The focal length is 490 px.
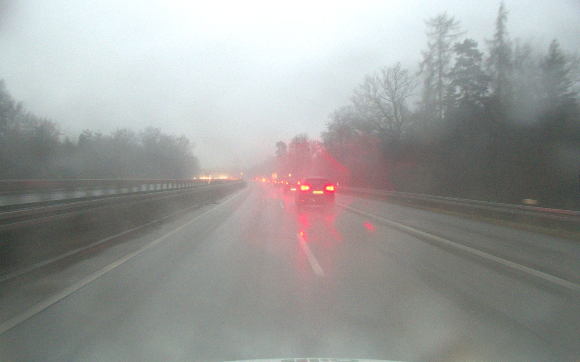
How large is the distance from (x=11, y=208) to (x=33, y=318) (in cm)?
536

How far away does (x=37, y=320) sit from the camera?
17.0ft

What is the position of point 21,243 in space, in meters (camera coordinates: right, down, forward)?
(-5.19, 1.19, 9.28)

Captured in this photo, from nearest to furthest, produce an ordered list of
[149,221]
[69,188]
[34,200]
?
[34,200] → [69,188] → [149,221]

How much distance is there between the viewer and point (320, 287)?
23.0ft

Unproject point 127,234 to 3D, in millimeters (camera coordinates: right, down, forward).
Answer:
(-4208, 1352, 12298)

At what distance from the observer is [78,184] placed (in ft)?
38.7

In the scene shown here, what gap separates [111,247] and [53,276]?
3175 mm

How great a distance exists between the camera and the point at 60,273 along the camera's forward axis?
786 cm

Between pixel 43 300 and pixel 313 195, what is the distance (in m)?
18.0

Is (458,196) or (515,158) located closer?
(515,158)

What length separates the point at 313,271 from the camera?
8.12 meters

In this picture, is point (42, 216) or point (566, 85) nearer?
point (42, 216)

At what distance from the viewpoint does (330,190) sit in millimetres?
23396

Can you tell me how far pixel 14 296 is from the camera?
625cm

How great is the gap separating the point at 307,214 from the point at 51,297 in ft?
58.1

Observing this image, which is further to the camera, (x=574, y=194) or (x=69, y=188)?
(x=574, y=194)

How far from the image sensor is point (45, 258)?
822cm

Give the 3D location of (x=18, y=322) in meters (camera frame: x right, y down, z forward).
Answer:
(-2.85, 1.43, 5.04)

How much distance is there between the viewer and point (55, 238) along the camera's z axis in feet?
34.4

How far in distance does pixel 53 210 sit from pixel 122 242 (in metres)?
1.95

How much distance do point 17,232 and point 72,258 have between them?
145 cm

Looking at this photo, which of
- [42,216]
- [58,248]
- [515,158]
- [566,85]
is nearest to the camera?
[58,248]
